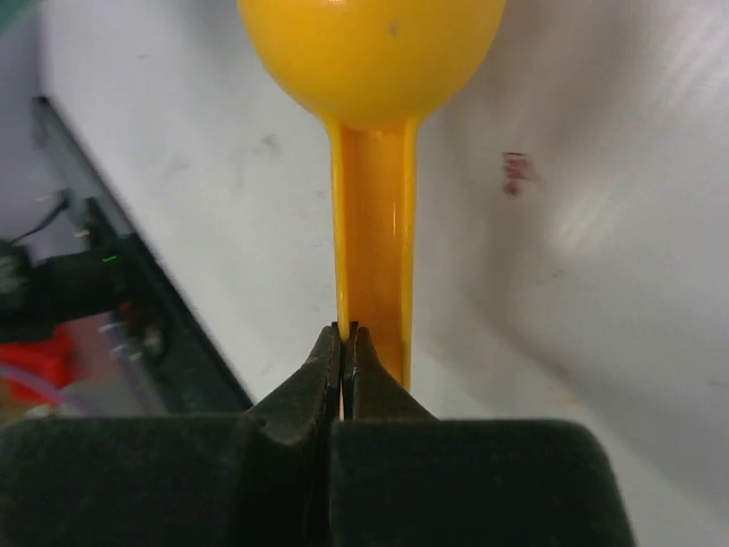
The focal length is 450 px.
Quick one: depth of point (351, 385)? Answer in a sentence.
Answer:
Point (351, 385) is at a depth of 9.5 centimetres.
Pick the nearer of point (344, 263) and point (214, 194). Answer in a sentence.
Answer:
Of point (344, 263) and point (214, 194), the lower depth value goes to point (344, 263).
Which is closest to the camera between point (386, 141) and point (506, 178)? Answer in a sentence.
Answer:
Of point (386, 141) and point (506, 178), the lower depth value goes to point (386, 141).
